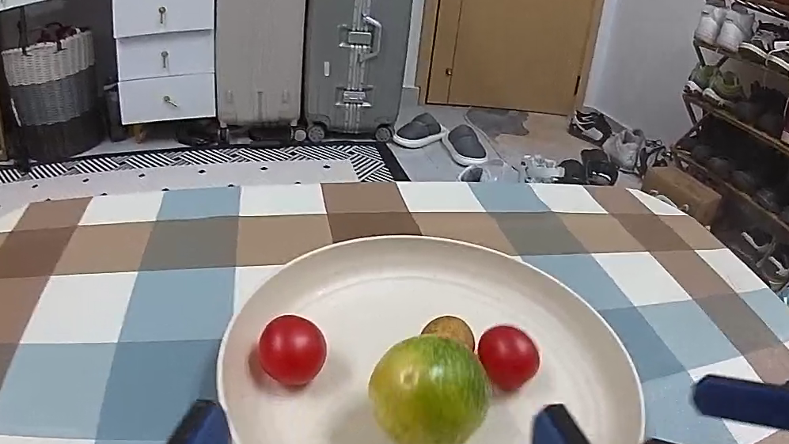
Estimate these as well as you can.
Q: How wide does the green-yellow speckled fruit at column 430, row 387 measure? Measure in cm. Answer in JSON.
A: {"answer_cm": 5.2}
Q: Compute the depth of the green-yellow speckled fruit at column 430, row 387 in camera coordinates. Measure in cm. Answer in JSON.
A: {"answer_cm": 19.6}
